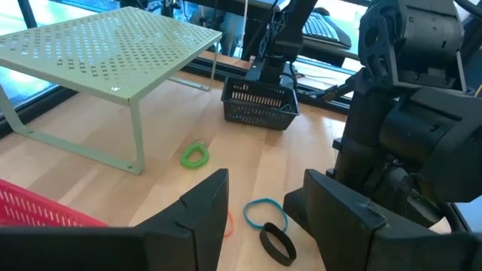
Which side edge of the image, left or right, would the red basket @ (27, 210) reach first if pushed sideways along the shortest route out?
Left
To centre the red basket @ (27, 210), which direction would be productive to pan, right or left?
Left
